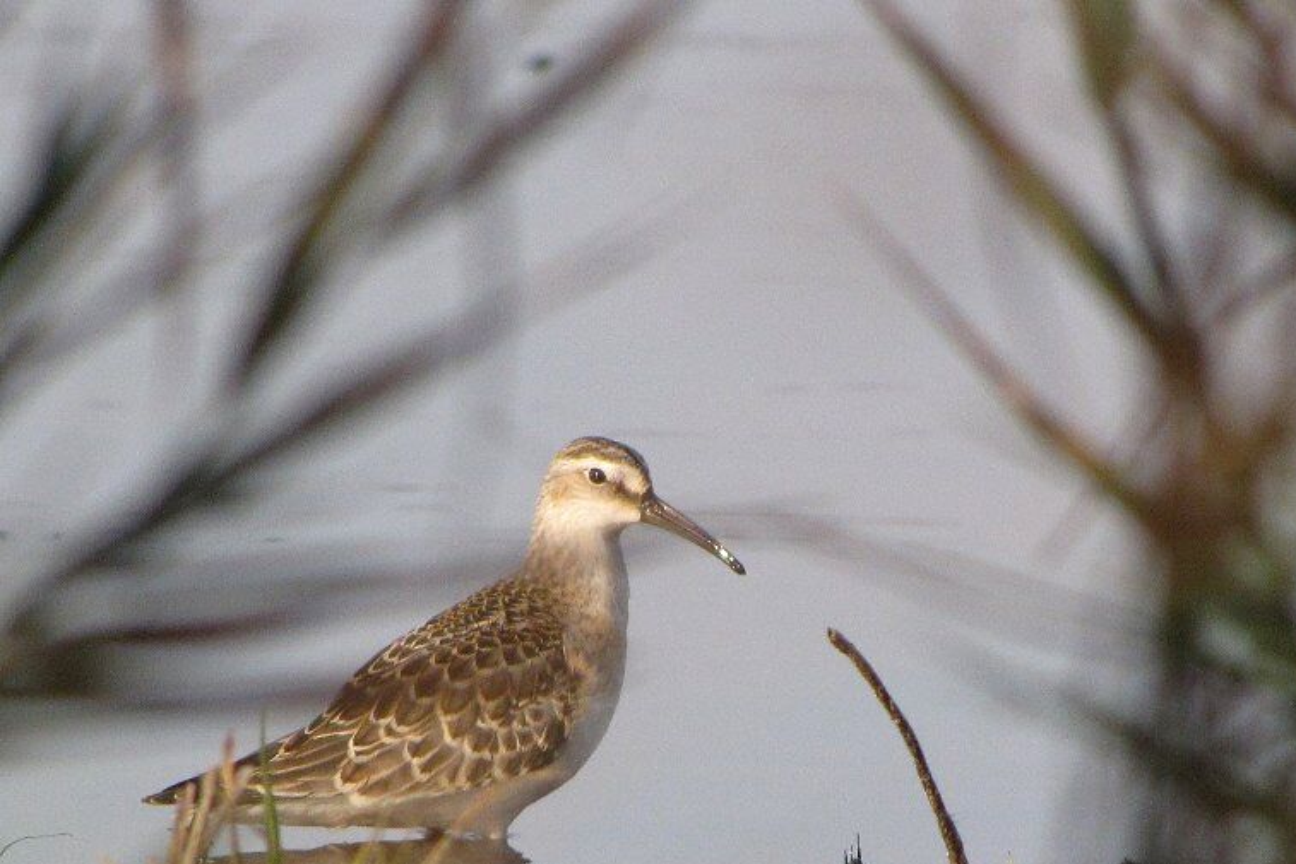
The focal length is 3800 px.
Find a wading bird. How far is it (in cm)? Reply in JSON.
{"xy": [485, 678], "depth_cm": 127.4}
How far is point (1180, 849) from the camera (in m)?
0.60
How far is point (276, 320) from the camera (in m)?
0.59
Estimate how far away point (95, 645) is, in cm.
60.3
